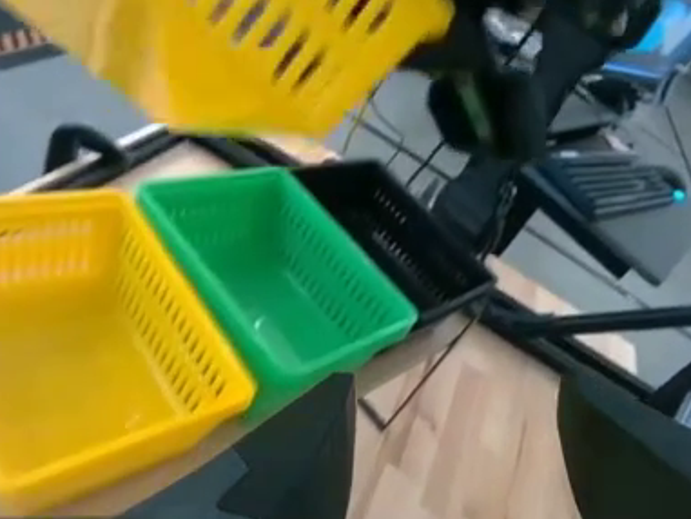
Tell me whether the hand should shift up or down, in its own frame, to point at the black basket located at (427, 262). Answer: Down
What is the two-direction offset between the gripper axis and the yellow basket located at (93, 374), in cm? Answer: Left by 18.2 cm, down by 9.4 cm
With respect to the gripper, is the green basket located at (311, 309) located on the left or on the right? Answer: Left
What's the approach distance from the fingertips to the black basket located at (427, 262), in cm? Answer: Around 37.4 cm
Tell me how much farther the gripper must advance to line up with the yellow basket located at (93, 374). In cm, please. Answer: Around 18.9 cm
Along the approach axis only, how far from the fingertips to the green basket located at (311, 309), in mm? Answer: Around 291 mm
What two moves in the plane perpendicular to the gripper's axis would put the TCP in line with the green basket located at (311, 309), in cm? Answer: Left by 7.8 cm, down by 9.5 cm
